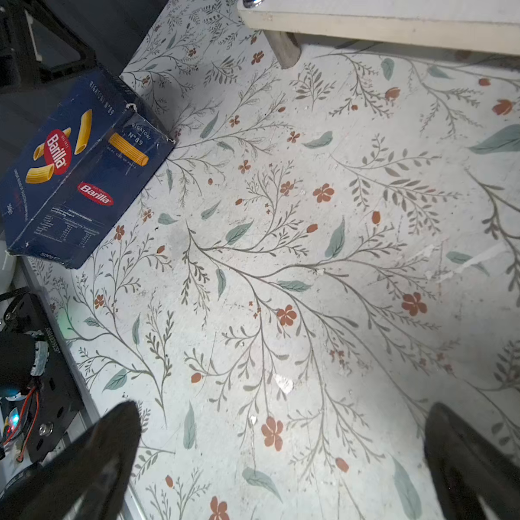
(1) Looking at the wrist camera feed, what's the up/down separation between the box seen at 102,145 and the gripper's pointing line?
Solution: 1.9 inches up
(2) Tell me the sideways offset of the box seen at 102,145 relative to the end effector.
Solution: 7.4 inches to the left
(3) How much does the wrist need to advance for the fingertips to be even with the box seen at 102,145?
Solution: 9.8 inches
